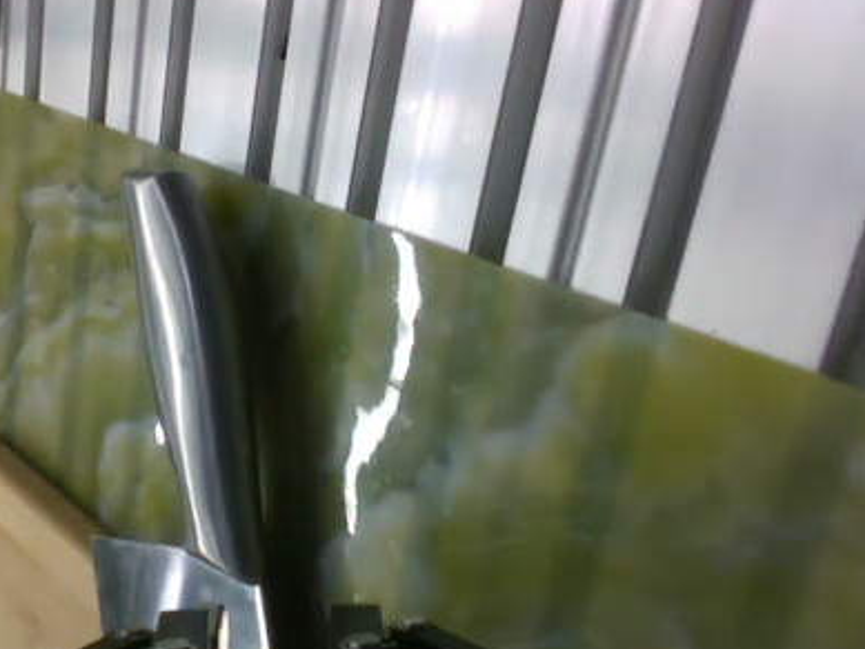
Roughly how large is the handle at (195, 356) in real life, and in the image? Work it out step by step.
Actual size ~ 11.3 cm
Edges: (162, 172), (235, 574)
Size in pixels = sqrt((235 - 162)**2 + (574 - 172)**2) = 409 px
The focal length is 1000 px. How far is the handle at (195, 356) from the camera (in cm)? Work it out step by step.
Depth = focal length * actual size / size in pixels = 1000 * 11.3 / 409 = 27.6 cm
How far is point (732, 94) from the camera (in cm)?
19.2
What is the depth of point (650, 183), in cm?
20.5
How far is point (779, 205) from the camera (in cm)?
18.9
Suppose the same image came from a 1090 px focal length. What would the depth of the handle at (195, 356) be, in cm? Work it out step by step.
Depth = focal length * actual size / size in pixels = 1090 * 11.3 / 409 = 30.1 cm
